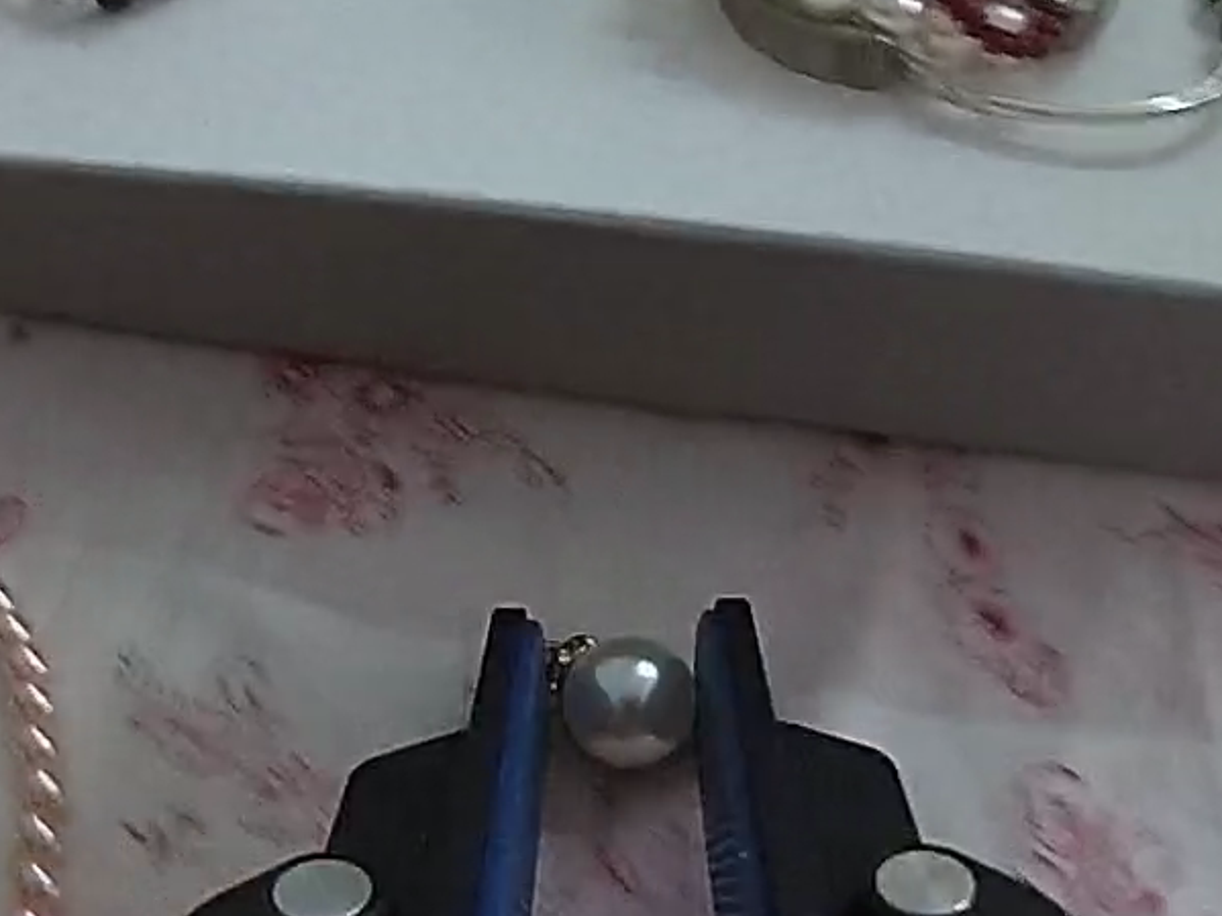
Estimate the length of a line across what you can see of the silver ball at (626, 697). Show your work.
True size ≈ 1.3 cm
Opposite edges: (626, 639), (626, 770)
Size in pixels = 770 - 639 = 131 px
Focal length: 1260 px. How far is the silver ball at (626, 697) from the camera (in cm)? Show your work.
Distance = focal length · true size / size in pixels = 1260 · 1.3 / 131 = 12.5 cm
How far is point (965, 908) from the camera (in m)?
0.074
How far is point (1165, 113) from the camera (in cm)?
17.0
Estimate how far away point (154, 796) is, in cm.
12.2
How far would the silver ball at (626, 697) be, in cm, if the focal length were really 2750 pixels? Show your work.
Distance = focal length · true size / size in pixels = 2750 · 1.3 / 131 = 27.3 cm
